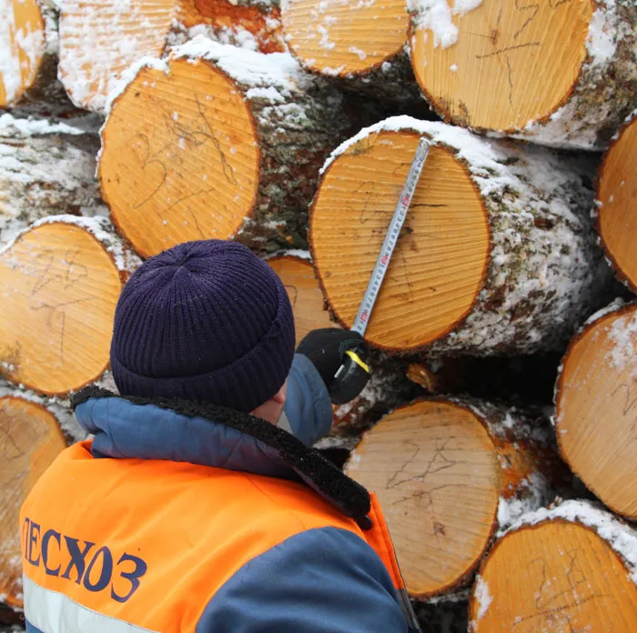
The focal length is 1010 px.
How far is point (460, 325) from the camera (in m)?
1.572
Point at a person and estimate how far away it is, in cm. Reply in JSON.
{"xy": [208, 475], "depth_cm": 116.8}
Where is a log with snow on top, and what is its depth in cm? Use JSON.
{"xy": [460, 239], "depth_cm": 155.0}
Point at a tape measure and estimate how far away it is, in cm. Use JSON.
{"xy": [355, 355], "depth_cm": 163.6}
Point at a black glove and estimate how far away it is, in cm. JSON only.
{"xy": [328, 350], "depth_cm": 161.6}
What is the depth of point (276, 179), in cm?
176.3
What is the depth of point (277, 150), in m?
1.755
